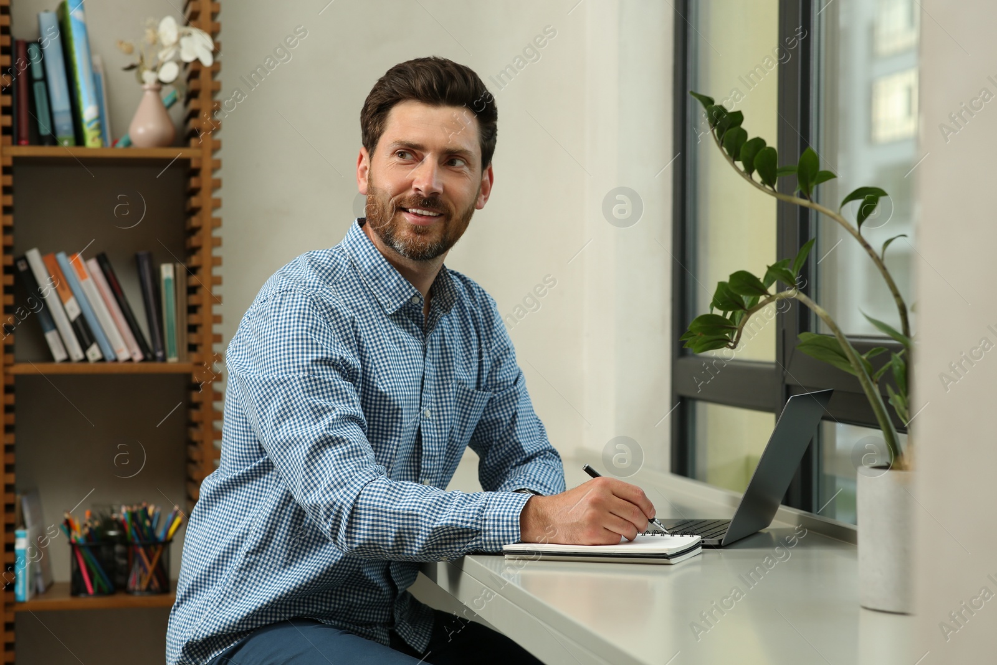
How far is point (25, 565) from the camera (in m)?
2.00
